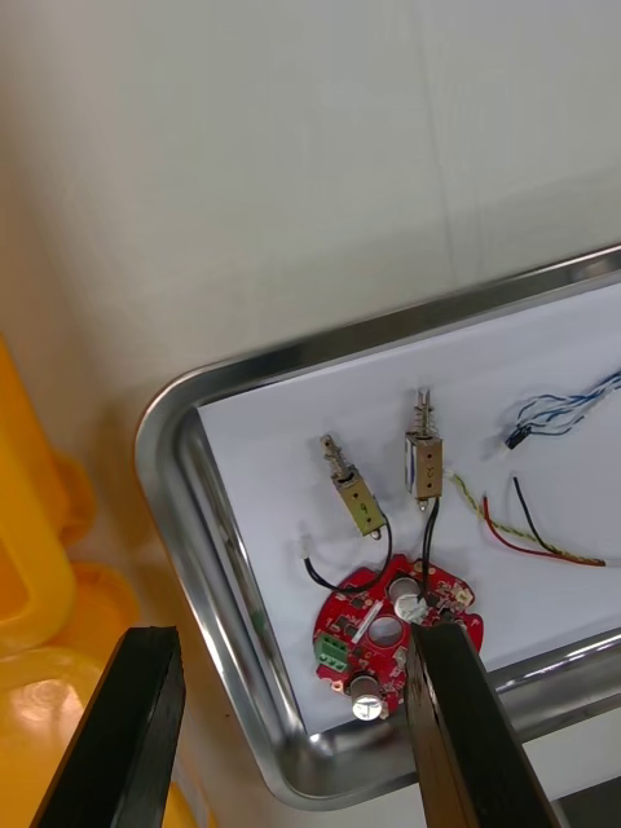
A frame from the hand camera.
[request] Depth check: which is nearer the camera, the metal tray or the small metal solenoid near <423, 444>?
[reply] the small metal solenoid
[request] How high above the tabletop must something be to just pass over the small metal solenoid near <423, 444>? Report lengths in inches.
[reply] around 0.7 inches
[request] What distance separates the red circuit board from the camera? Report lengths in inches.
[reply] around 10.5 inches
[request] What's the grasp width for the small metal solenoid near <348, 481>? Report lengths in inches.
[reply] around 0.5 inches
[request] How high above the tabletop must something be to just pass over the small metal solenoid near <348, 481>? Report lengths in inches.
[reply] around 0.7 inches
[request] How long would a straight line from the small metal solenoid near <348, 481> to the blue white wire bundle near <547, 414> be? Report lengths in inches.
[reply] around 4.4 inches
